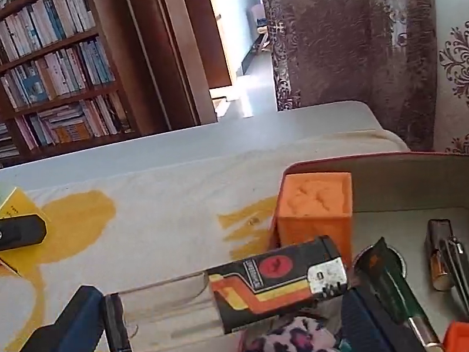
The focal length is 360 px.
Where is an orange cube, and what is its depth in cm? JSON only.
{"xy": [315, 203], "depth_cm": 25.5}
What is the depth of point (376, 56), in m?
0.463
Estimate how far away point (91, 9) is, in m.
1.181
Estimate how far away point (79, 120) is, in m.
1.596
